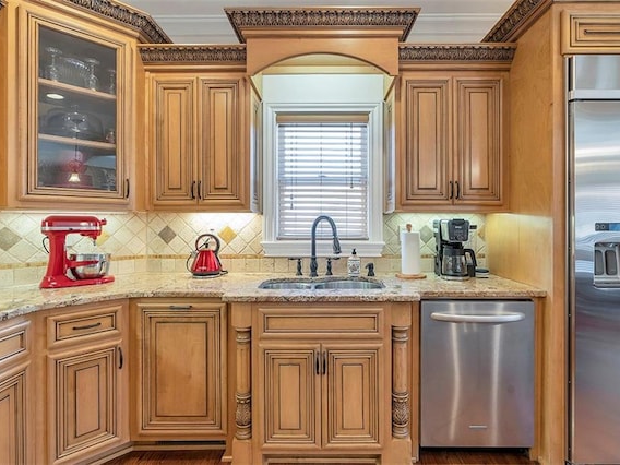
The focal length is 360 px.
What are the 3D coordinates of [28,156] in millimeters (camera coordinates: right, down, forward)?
(-1520, -411, 2020)

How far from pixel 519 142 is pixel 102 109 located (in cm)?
259

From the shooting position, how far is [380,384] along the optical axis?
75.7 inches

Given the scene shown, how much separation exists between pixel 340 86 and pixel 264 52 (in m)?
0.70

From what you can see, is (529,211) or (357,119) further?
(357,119)

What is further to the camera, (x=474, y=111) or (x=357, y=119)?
(x=357, y=119)

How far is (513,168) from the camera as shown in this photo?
7.42 feet

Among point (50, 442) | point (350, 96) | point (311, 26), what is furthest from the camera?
point (350, 96)

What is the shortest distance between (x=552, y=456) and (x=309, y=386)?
1.33 metres

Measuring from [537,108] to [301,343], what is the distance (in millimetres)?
1844

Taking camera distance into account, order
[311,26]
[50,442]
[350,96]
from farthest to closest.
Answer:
[350,96] → [311,26] → [50,442]

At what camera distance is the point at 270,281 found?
252cm

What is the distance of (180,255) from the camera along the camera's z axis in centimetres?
278

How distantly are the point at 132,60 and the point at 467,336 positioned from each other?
104 inches

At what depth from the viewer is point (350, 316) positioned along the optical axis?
193 centimetres

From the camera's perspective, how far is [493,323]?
1.94 metres

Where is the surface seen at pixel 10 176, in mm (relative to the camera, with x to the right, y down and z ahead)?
(-1578, -296, 1971)

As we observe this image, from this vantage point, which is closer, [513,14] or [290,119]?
[513,14]

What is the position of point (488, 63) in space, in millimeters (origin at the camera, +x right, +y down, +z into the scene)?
(1161, -1096, 2301)

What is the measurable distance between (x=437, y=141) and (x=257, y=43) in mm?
1295

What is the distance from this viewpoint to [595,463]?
1.80 metres

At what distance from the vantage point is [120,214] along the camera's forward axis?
2717mm

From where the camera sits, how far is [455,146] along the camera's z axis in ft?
7.62
